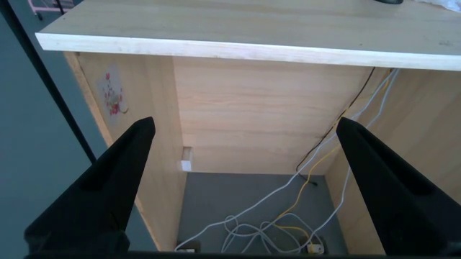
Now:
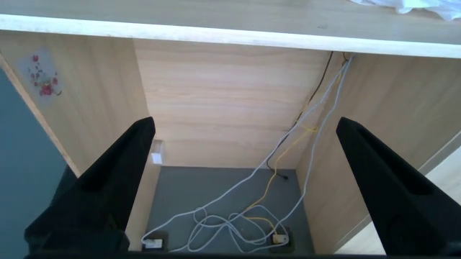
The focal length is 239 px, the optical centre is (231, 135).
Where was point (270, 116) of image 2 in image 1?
[305, 122]
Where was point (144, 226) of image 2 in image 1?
[175, 236]
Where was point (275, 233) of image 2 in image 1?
[310, 243]
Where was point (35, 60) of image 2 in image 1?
[107, 78]
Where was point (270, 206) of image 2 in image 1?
[302, 214]
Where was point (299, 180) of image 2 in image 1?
[329, 186]
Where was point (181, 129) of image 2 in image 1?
[211, 136]
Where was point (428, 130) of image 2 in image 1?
out of view
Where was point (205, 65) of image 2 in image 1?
[244, 71]
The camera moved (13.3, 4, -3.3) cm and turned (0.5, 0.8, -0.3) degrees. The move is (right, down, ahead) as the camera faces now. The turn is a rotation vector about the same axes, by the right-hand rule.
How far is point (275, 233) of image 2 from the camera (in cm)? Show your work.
In image 1: (310, 243)
Lens distortion: small
Corrected for the turn = (310, 243) rotated by (-0.5, -0.8, 0.3) degrees = (306, 245)
Parallax in x = 306 - 275 = 31 px
Pixels from centre = 306 - 231 = 75 px
Depth = (focal length × move right - pixels from centre × move ahead) / parallax = (239 × 13.3 - 75 × (-3.3)) / 31 = (3178.7 - (-247.5)) / 31 = 3426.2 / 31 = 110.5 cm
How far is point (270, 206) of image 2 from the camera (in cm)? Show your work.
In image 1: (302, 214)
Lens distortion: small
Corrected for the turn = (302, 214) rotated by (-0.5, -0.8, 0.3) degrees = (298, 216)
Parallax in x = 298 - 270 = 28 px
Pixels from centre = 298 - 231 = 67 px
Depth = (focal length × move right - pixels from centre × move ahead) / parallax = (239 × 13.3 - 67 × (-3.3)) / 28 = (3178.7 - (-221.1)) / 28 = 3399.8 / 28 = 121.4 cm
